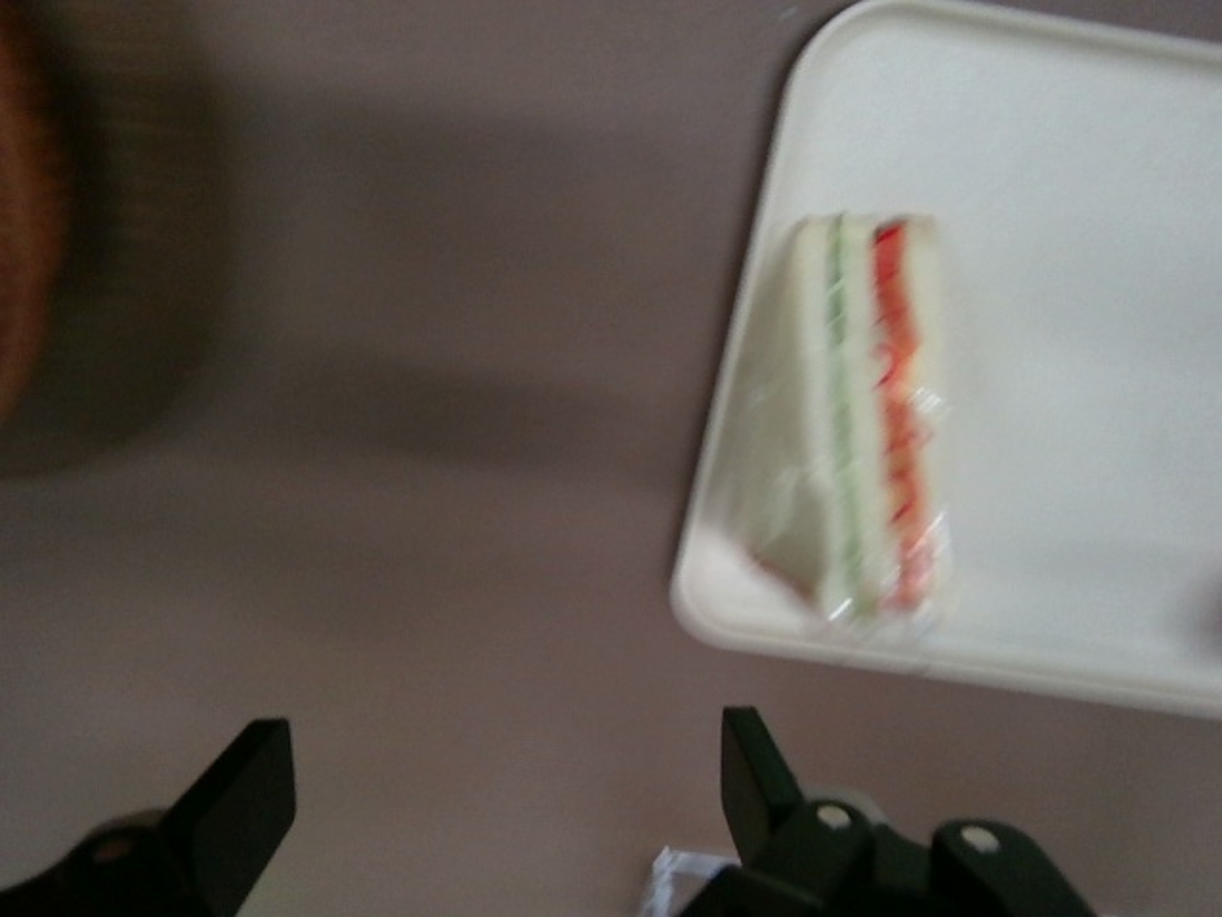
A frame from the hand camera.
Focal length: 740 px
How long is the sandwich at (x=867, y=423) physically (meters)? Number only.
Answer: 0.148
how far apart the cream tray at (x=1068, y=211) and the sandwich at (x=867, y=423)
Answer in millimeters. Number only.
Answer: 121
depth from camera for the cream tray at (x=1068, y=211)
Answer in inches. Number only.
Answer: 10.8
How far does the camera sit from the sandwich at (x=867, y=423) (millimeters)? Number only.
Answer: 245
